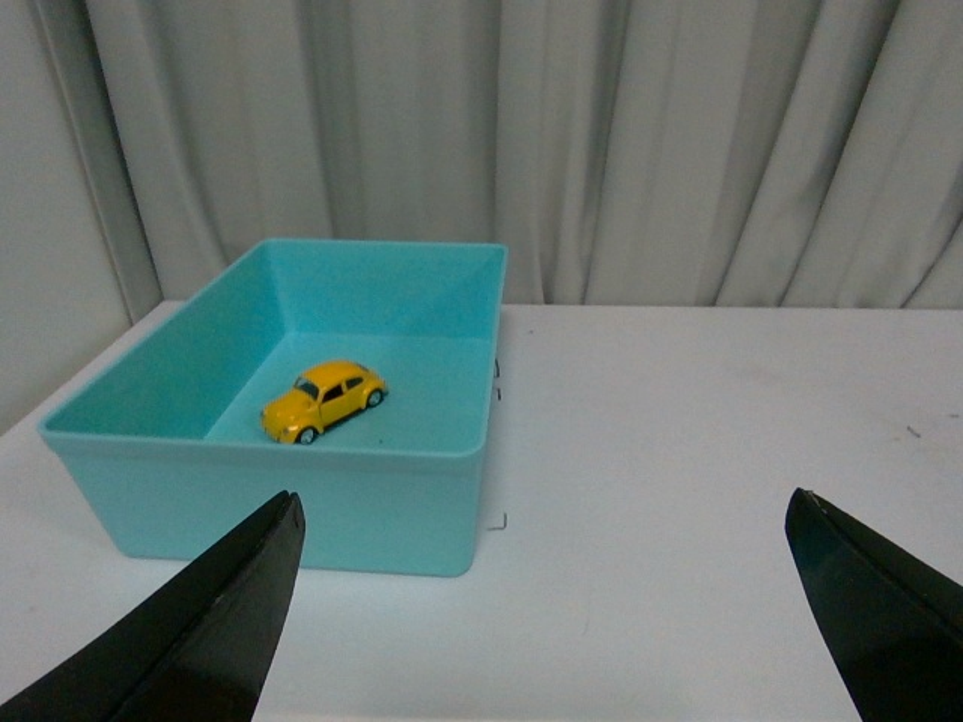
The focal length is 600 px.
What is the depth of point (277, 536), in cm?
8.9
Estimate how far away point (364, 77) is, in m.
0.558
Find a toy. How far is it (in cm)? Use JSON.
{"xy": [336, 390], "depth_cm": 47.8}
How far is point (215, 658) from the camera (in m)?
0.074
